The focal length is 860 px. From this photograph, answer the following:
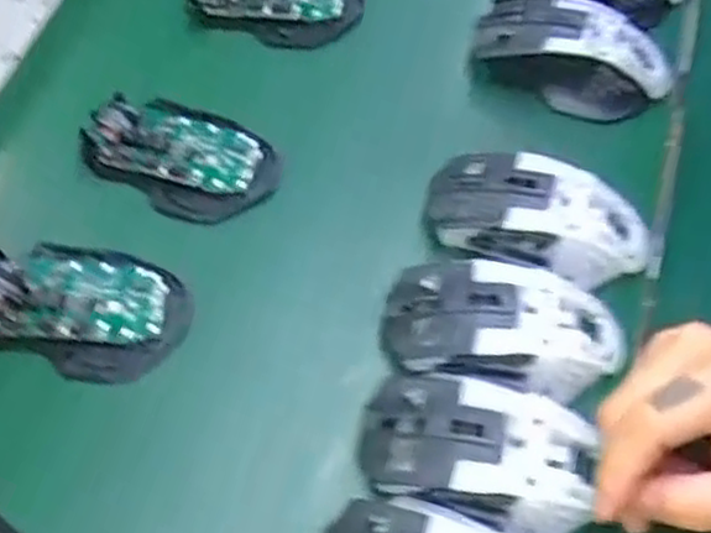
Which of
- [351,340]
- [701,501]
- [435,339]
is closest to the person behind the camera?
[701,501]

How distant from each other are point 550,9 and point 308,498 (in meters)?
0.32

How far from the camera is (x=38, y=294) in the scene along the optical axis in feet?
1.42

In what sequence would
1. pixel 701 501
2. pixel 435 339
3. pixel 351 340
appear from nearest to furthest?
pixel 701 501 < pixel 435 339 < pixel 351 340

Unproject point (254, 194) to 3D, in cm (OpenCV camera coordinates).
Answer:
(-5.8, -4.1, 48.5)

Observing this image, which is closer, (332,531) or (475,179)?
(332,531)

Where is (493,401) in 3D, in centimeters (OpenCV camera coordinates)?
(6.1, 6.1, 39.7)

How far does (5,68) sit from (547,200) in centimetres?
34.5

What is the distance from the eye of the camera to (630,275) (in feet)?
1.55

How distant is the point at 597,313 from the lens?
0.45 metres

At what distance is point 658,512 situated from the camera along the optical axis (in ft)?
1.22

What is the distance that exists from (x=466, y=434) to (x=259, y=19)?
309 mm

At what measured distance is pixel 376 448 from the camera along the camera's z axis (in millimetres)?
399

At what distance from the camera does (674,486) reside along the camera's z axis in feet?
1.21

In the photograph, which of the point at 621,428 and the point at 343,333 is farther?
the point at 343,333

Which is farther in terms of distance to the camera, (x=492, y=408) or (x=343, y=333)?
(x=343, y=333)

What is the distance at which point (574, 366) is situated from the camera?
0.42 metres

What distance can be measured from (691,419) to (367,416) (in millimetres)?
136

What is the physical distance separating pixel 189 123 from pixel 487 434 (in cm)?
25.4

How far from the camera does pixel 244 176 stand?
488 mm

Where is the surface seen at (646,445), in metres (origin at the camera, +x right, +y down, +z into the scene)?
(0.116, 0.072, 0.363)

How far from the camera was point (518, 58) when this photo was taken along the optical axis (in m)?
0.53

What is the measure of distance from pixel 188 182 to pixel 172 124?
4.6 cm
